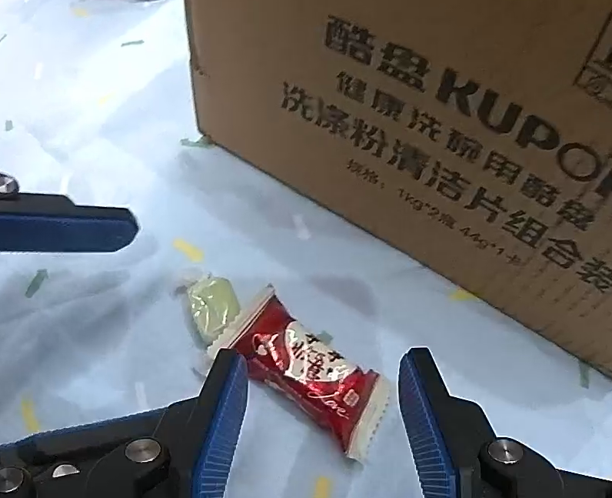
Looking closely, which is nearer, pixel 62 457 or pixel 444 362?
pixel 62 457

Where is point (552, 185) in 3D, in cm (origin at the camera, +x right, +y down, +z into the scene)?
(7.2, -1.8, 12.4)

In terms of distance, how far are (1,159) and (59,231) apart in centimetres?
12.6

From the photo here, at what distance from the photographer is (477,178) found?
0.140 m

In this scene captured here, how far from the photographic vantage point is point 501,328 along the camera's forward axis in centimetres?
18.1

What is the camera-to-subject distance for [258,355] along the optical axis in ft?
0.516

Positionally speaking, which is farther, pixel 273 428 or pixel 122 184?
pixel 122 184

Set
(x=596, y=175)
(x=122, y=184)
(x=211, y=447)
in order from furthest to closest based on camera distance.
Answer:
(x=122, y=184), (x=596, y=175), (x=211, y=447)

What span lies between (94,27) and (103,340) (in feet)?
0.755

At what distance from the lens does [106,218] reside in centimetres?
14.4

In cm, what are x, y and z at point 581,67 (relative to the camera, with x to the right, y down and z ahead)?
(6.6, -4.3, 9.3)

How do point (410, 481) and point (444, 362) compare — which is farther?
point (444, 362)

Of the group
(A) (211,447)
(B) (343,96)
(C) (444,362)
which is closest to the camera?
(A) (211,447)

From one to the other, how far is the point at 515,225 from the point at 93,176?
7.36 inches

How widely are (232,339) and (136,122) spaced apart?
135 millimetres

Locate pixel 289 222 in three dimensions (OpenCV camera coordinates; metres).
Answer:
(-0.007, -0.011, 0.203)

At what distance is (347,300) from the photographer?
0.186 m

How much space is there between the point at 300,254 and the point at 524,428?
0.378ft

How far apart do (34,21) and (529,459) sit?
38.8 centimetres

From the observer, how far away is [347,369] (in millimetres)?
155

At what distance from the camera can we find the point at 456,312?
0.606 feet

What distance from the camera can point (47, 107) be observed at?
237 mm

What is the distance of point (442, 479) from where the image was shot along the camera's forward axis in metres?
0.075
